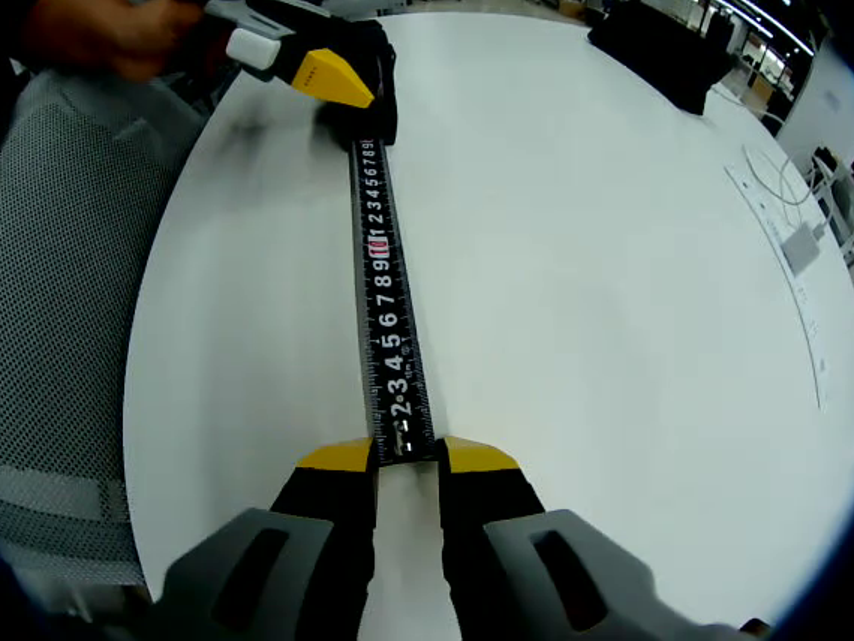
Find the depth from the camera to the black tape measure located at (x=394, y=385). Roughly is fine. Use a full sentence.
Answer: From where the picture was taken, the black tape measure located at (x=394, y=385) is about 12 cm away.
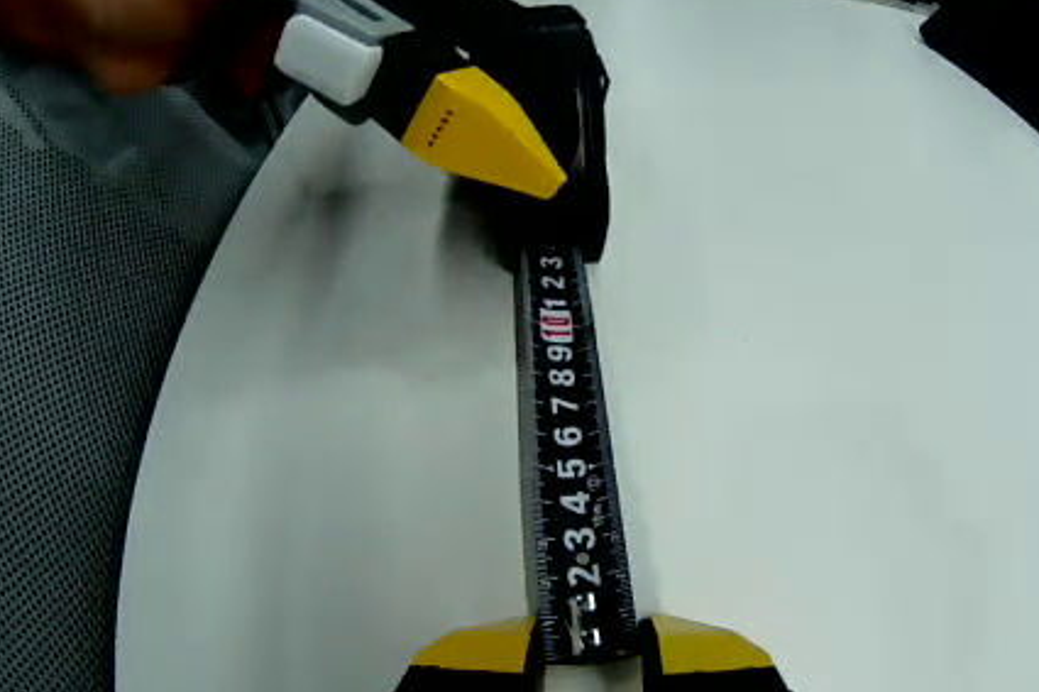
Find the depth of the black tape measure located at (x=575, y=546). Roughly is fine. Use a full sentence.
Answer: From where the picture was taken, the black tape measure located at (x=575, y=546) is about 12 cm away.
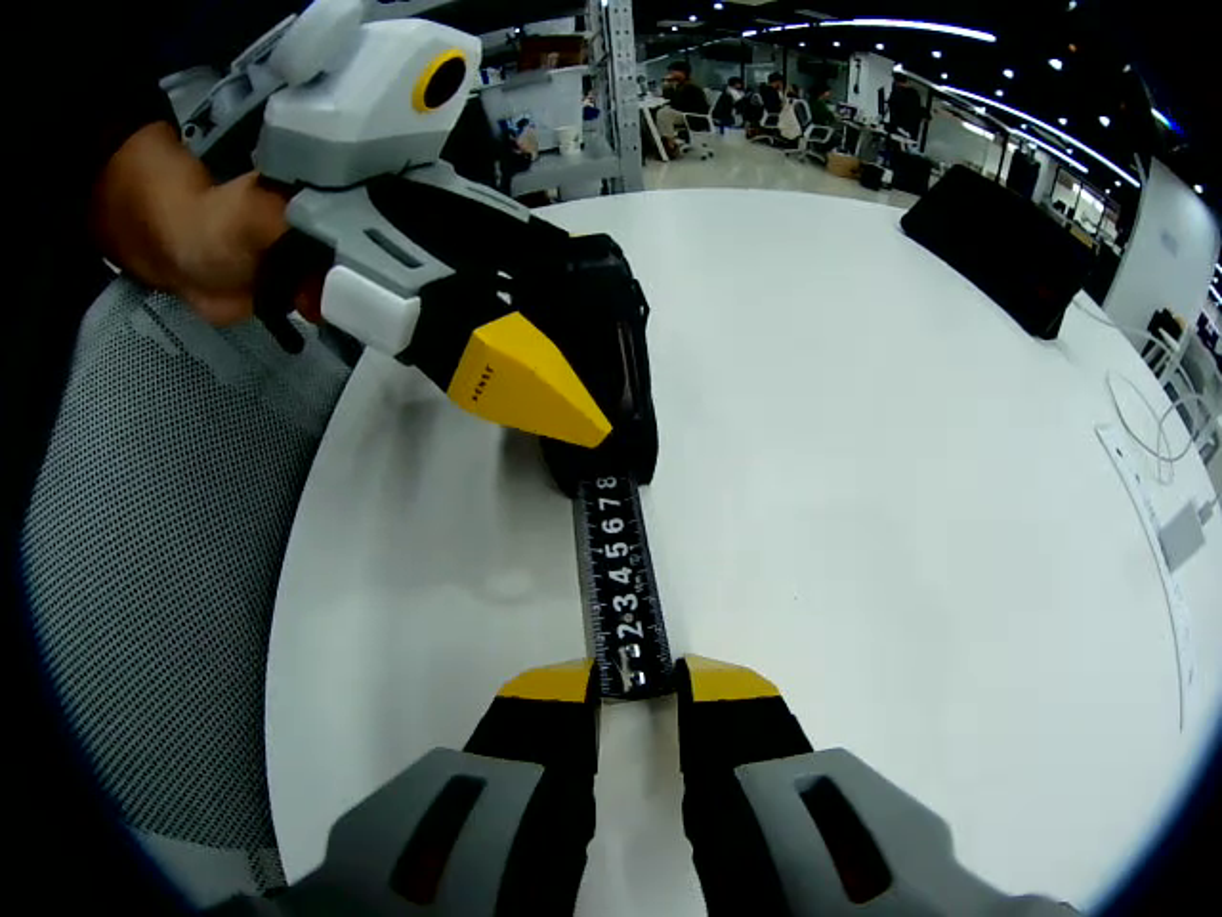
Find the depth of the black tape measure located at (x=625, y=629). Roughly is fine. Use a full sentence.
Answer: From where the picture was taken, the black tape measure located at (x=625, y=629) is about 12 cm away.
